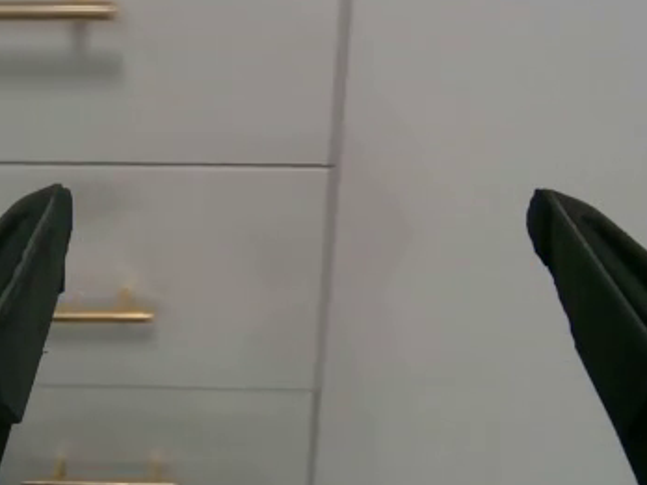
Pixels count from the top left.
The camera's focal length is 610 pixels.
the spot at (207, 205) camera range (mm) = 450
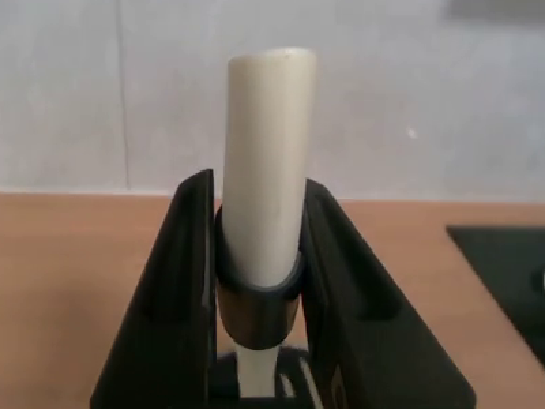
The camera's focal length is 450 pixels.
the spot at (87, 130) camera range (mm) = 650
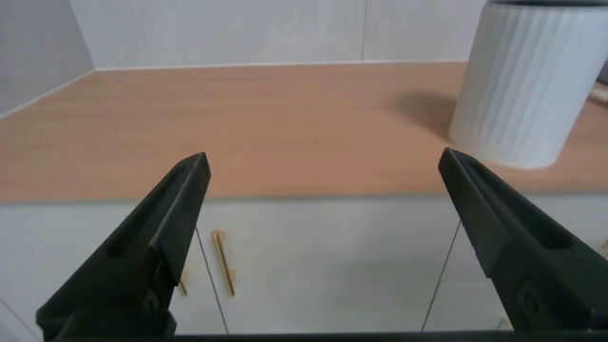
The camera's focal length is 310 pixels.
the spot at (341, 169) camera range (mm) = 431
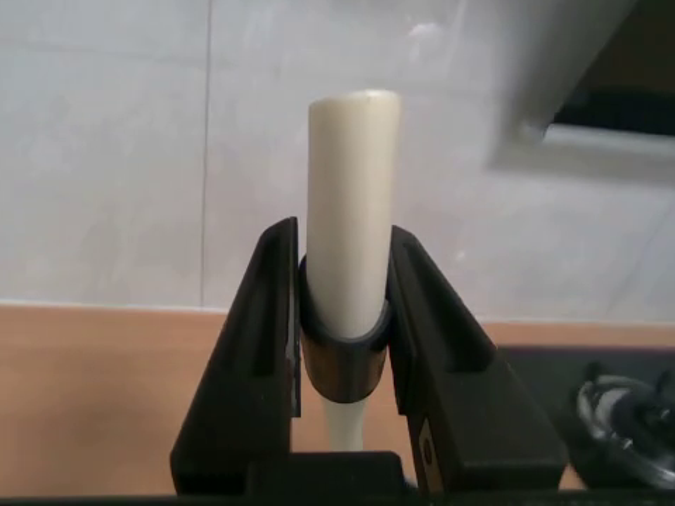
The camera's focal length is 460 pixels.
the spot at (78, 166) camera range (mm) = 629
